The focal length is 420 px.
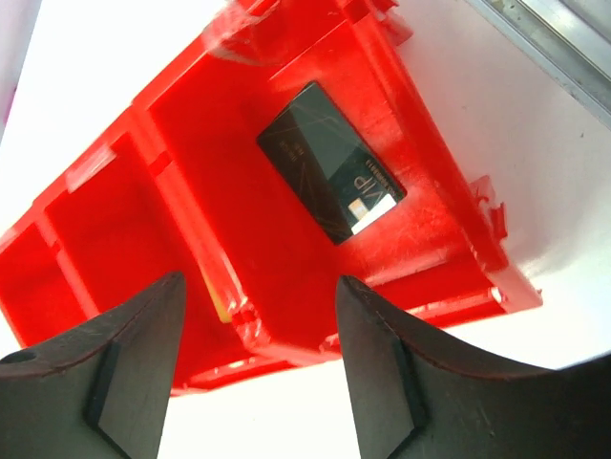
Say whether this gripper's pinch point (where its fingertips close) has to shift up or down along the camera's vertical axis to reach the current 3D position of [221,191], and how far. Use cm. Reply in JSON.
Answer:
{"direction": "up", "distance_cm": 3.8}

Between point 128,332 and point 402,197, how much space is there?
17.6 cm

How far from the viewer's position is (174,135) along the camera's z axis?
203mm

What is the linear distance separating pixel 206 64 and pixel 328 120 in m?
0.079

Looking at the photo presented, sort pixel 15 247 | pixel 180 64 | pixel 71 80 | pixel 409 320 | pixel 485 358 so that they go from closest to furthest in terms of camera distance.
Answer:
pixel 485 358
pixel 409 320
pixel 180 64
pixel 15 247
pixel 71 80

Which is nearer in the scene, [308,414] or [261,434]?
[308,414]

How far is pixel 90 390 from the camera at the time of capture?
6.6 cm

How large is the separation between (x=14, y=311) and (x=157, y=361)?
0.296 meters

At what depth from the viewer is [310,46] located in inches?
9.00

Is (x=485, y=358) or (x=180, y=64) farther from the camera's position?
(x=180, y=64)

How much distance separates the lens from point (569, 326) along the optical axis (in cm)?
22.4

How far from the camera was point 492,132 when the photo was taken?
211 mm

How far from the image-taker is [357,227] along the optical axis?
0.807ft

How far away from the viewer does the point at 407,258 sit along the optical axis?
0.799ft

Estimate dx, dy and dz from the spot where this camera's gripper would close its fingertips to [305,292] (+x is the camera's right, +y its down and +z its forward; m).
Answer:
(0.017, 0.019, 0.096)

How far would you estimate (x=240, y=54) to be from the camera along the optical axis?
186 millimetres

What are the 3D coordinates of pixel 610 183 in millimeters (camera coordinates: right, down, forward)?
(137, -21, 198)

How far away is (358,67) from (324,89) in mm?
22

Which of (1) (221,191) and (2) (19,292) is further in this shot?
(2) (19,292)

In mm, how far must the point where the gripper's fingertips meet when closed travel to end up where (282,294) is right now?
79

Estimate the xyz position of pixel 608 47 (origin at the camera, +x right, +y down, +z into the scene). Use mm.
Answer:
(128, -77, 186)

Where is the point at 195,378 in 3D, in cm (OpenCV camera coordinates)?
(-7.8, 10.5, 28.7)

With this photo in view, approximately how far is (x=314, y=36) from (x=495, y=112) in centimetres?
9.8

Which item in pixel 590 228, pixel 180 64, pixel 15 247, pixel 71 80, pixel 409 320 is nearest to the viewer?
pixel 409 320

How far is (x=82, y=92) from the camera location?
12.49 inches

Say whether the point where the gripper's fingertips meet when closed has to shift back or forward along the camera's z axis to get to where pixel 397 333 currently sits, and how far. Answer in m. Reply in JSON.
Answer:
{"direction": "back", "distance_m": 0.058}

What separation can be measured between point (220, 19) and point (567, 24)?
5.88 inches
